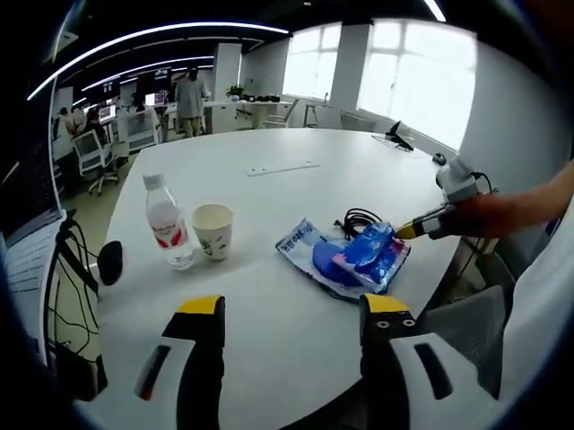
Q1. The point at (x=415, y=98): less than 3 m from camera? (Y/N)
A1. Y.

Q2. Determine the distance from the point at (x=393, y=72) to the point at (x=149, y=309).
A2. About 3314 mm.

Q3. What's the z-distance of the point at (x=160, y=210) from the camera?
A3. About 207 mm.

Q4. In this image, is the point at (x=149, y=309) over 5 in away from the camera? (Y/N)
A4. Y.

